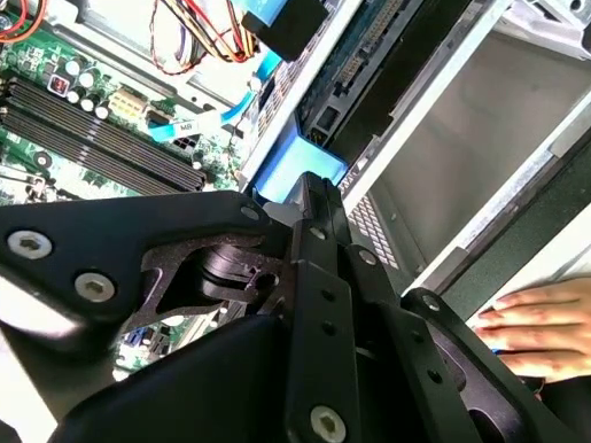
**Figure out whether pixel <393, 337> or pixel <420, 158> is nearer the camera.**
pixel <393, 337>

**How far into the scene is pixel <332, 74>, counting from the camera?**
15.8 cm

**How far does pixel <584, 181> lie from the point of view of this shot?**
15.6 cm

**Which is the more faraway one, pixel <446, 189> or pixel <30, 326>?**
pixel <446, 189>

